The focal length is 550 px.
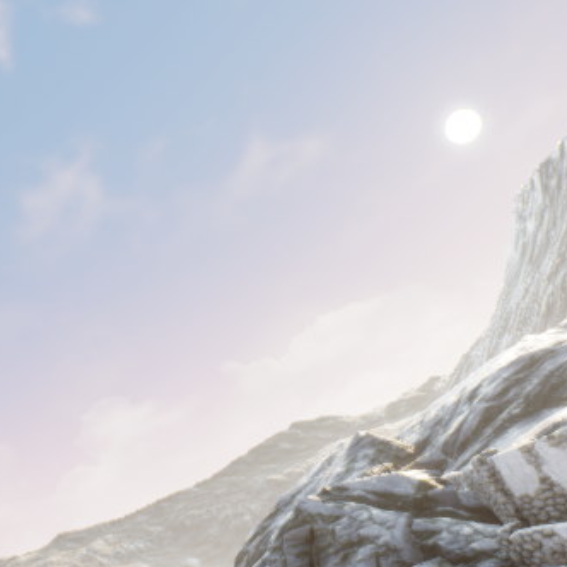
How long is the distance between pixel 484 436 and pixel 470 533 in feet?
29.4

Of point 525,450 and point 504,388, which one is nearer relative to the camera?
point 525,450

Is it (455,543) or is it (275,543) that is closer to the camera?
(455,543)

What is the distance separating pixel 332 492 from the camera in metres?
21.8

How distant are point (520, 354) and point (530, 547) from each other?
17.2 m

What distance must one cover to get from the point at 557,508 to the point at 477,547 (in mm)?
2784

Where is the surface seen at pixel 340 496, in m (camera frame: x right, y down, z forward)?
(2.02, 8.41, 21.52)

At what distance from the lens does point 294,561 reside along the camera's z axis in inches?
797

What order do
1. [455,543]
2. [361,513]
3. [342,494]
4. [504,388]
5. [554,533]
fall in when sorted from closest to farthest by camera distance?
1. [554,533]
2. [455,543]
3. [361,513]
4. [342,494]
5. [504,388]

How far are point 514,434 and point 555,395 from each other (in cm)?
353

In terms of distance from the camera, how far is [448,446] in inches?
1100

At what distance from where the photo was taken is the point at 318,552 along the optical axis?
20.3m

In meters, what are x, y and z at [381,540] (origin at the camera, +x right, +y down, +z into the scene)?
(3.05, 8.61, 18.40)

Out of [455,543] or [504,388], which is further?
[504,388]

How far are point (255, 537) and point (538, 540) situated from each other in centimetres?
1823

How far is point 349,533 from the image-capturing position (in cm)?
1914

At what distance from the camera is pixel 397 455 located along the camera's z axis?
29.2 meters

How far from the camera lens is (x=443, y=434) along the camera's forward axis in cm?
2953

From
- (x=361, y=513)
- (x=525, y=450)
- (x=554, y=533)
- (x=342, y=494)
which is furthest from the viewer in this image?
(x=342, y=494)

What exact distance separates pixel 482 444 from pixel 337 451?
25.0 feet

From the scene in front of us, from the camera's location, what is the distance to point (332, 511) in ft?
67.4

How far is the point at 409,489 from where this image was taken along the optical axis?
20.8 metres

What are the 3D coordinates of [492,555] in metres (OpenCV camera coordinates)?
(6.09, 8.34, 17.34)
